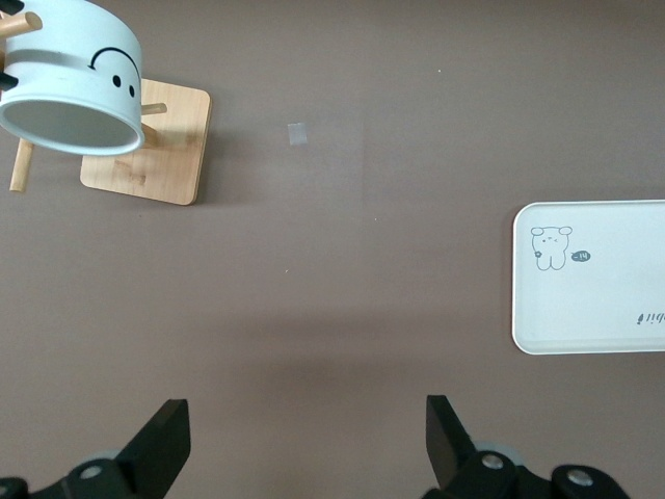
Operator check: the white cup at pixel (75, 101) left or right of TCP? left
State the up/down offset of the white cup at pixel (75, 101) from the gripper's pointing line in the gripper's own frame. up 15.7 cm
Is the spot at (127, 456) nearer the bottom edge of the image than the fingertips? yes
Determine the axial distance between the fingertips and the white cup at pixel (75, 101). roughly 12.3 cm
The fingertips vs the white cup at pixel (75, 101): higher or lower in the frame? lower
